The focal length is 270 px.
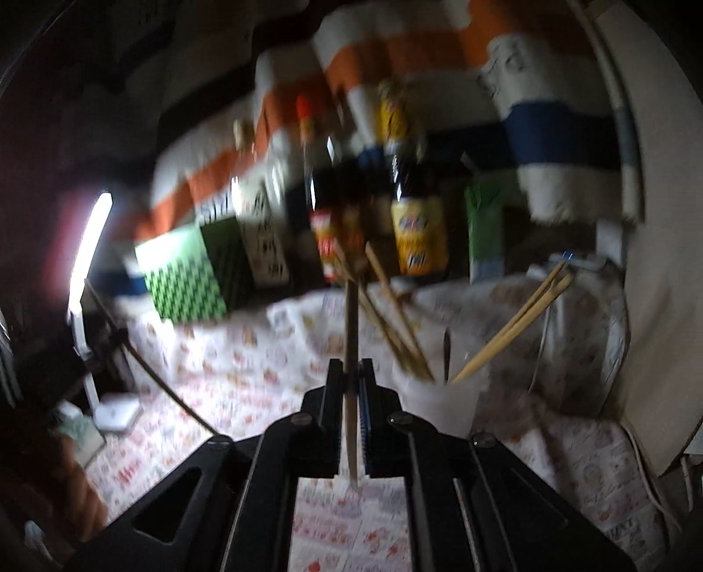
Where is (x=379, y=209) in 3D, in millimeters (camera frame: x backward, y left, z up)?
(-329, -38, 112)

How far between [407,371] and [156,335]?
19.17 inches

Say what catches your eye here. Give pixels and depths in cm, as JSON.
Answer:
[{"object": "pale translucent cup", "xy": [444, 405], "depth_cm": 21.9}]

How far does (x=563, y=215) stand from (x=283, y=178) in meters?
0.34

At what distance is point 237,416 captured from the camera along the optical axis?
1.162 feet

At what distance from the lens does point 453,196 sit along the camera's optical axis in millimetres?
312

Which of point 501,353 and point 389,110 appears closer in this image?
point 389,110

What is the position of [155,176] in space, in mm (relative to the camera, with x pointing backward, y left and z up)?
(-334, 330, 205)

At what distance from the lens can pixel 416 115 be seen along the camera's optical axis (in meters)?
0.24

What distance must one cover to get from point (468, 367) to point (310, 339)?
0.21m

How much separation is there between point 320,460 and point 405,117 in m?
0.30

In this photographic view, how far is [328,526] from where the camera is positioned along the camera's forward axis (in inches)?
7.16

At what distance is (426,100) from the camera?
0.25m

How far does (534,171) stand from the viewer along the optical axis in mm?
189

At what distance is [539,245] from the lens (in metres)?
0.31

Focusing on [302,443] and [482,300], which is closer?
[302,443]

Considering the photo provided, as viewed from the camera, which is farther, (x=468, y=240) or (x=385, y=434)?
(x=468, y=240)

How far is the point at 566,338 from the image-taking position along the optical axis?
248 mm
